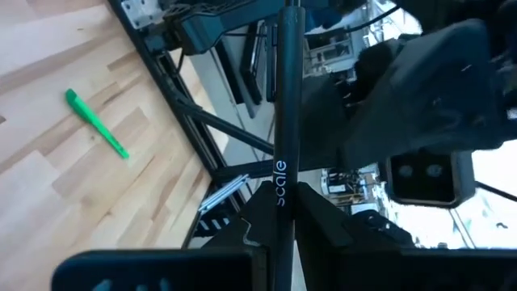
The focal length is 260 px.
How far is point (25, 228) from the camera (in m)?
0.301
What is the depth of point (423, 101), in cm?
11.4
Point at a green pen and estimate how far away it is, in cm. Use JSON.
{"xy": [85, 112], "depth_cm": 38.8}
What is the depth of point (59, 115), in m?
0.360
